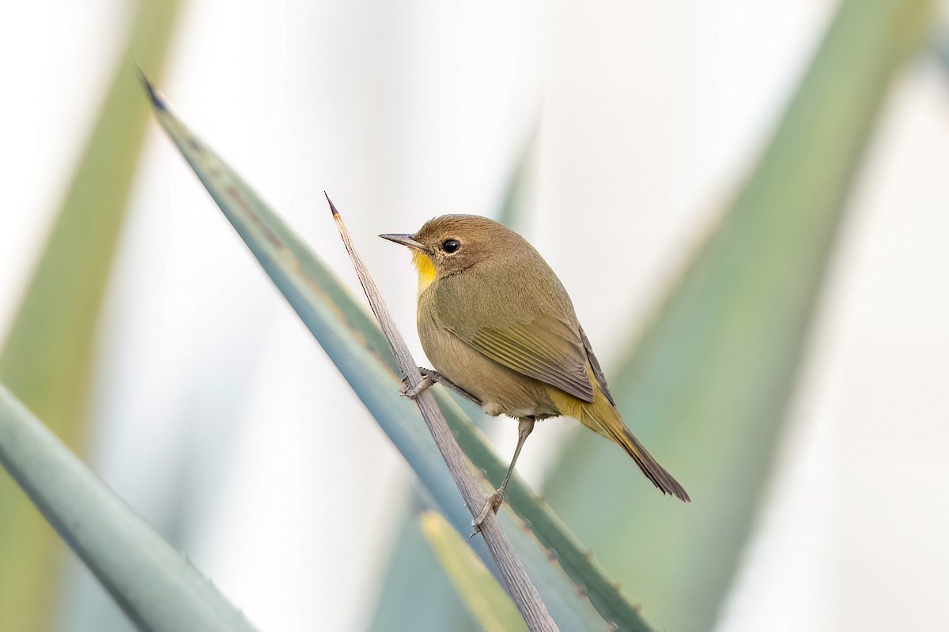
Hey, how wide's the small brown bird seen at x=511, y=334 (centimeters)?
5.7 centimeters
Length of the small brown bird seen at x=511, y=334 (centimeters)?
11.6 centimeters
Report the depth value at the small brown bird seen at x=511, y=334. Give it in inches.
17.3 inches
